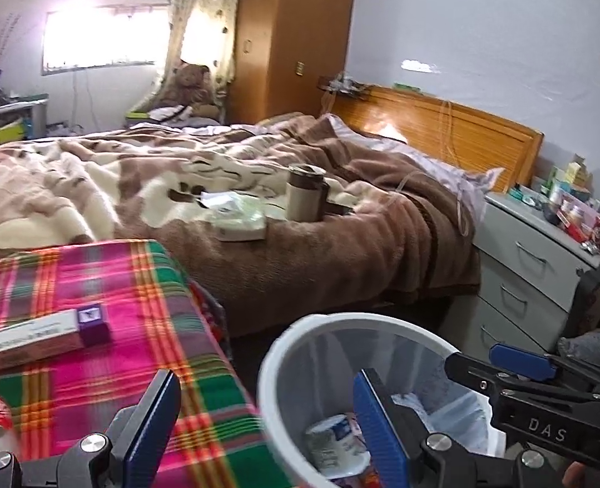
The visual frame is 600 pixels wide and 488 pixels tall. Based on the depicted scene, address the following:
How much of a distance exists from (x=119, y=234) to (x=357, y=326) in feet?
1.53

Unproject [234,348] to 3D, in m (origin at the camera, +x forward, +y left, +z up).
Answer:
(0.626, 0.123, -0.198)

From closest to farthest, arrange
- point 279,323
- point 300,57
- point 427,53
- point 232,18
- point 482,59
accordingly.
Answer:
point 279,323
point 482,59
point 427,53
point 300,57
point 232,18

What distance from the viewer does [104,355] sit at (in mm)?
261

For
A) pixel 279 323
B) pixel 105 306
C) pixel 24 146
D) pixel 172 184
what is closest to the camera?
pixel 105 306

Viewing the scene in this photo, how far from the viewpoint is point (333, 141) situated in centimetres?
137.9

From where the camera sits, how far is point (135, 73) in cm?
214.7

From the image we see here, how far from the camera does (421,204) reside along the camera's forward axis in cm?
92.8

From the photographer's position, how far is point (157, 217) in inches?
25.95

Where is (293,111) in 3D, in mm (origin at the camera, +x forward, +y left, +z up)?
(2070, 29, 847)

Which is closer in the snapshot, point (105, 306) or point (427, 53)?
point (105, 306)

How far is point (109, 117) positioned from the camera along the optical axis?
85.72 inches

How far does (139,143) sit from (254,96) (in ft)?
3.42

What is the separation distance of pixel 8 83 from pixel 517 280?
10.158ft

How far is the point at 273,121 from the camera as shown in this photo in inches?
78.03

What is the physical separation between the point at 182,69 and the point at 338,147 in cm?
159.6

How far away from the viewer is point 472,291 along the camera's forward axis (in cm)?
95.4

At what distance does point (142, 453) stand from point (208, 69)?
8.903 ft

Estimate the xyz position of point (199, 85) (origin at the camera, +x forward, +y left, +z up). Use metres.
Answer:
(2.301, 0.717, 1.209)

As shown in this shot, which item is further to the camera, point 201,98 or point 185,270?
point 201,98

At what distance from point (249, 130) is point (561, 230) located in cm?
151.8

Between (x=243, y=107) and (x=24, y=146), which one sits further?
(x=243, y=107)

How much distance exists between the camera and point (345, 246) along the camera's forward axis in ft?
2.38
